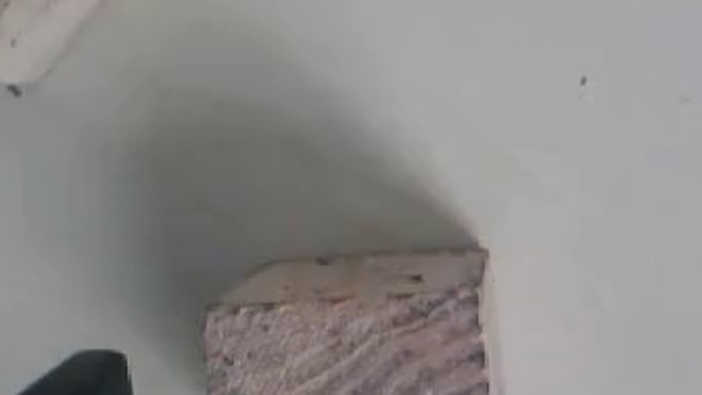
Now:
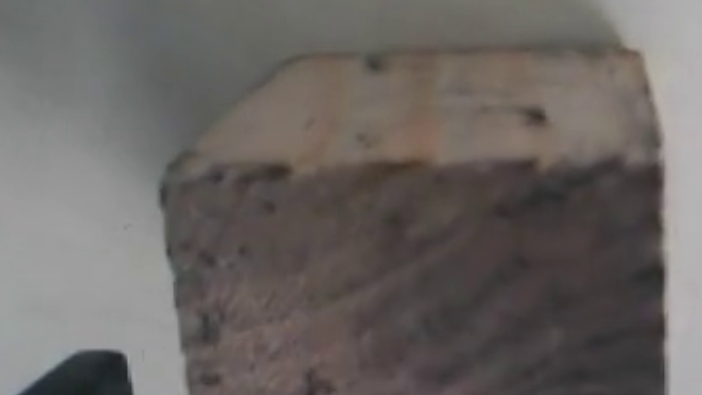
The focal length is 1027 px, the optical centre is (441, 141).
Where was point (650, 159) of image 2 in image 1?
[473, 291]
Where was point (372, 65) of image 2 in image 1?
[322, 262]
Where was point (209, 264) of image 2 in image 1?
[229, 364]
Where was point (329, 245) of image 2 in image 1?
[299, 349]
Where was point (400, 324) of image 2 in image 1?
out of view
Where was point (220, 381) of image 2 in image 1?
out of view
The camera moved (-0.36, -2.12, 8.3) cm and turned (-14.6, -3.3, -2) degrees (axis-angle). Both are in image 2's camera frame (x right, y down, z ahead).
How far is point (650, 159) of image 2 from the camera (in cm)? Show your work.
Same point in image 1: (473, 291)
Lens distortion: small
With the camera's turn undone = (473, 291) rotated by (14.6, 3.3, 2) degrees = (532, 30)
Shift in y = 30 - 159 = -129 px
Pixels from centre = 30 - 141 = -111 px
Depth = (focal length × move down - pixels from centre × move ahead) / shift = (1027 × (-2.12) - (-111) × 8.3) / (-129) = (-2177.24 - (-921.3)) / (-129) = -1255.94 / (-129) = 9.7 cm
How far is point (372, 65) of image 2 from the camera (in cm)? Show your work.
Same point in image 1: (322, 262)
Lens distortion: small
With the camera's turn undone = (322, 262) rotated by (14.6, 3.3, 2) degrees = (382, -4)
Shift in y = -4 - 65 = -69 px
Pixels from centre = -4 - 141 = -145 px
Depth = (focal length × move down - pixels from centre × move ahead) / shift = (1027 × (-2.12) - (-145) × 8.3) / (-69) = (-2177.24 - (-1203.5)) / (-69) = -973.74 / (-69) = 14.1 cm
